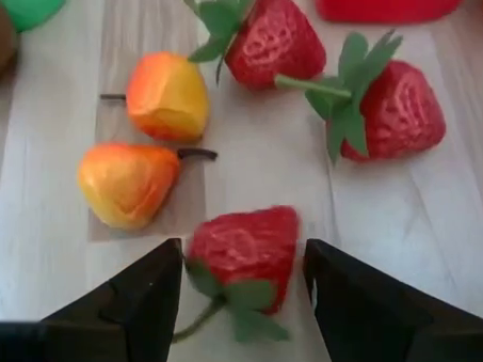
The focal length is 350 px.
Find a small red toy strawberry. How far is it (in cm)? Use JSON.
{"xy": [375, 103], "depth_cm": 9.6}
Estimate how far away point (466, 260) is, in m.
0.10
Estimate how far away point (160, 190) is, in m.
0.11
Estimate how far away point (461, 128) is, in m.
0.11
